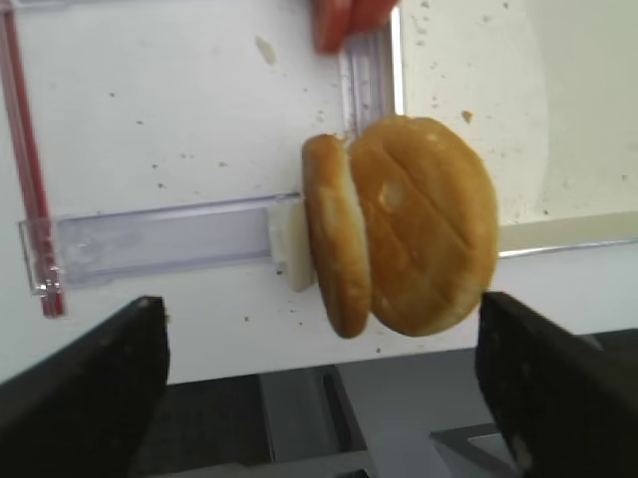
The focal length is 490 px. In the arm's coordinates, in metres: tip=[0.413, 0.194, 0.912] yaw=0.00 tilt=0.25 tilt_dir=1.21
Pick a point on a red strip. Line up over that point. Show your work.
Red strip: at (25, 149)
Going straight down, the gripper lands at: (302, 254)
Offset right in the image ~ -0.133 m
Offset up in the image ~ 0.044 m
Image right, in the arm's axes = (cos(yaw), sin(yaw)) = (cos(0.00), sin(0.00)) = (1.000, 0.000)
Image up, in the arm's axes = (-sin(yaw), cos(yaw)) = (0.000, 1.000)
Move = offset right * image right + offset up * image up = -0.133 * (1.000, 0.000) + 0.044 * (0.000, 1.000) = (-0.133, 0.044) m
New position = tip + move = (0.413, 0.194) + (-0.133, 0.044) = (0.280, 0.238) m
Distance to move = sqrt((-0.133)**2 + 0.044**2) = 0.140 m
Lined up before the move (within 0.02 m)? 0.140 >= 0.02, so no
